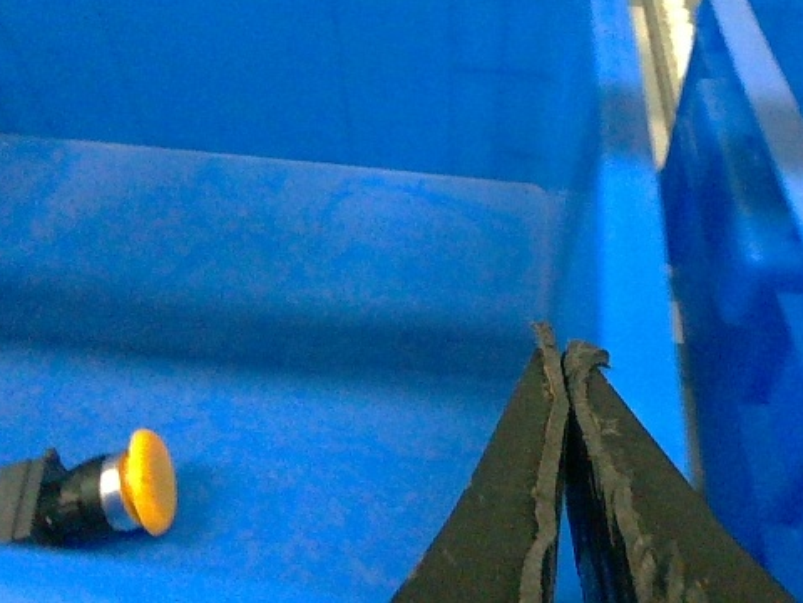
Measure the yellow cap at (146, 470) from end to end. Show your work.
Actual size: about 3.9 cm
Opposite edges: (141, 429), (154, 535)
Size in pixels = sqrt((154 - 141)^2 + (535 - 429)^2) = 107 px
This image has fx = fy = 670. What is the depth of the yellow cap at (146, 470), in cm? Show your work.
Distance = focal length * actual size / size in pixels = 670 * 3.9 / 107 = 24.4 cm
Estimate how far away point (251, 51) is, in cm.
37.9
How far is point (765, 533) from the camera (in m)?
0.186
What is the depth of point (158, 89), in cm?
40.3
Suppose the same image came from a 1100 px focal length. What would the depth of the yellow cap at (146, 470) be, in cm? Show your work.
Distance = focal length * actual size / size in pixels = 1100 * 3.9 / 107 = 40.1 cm
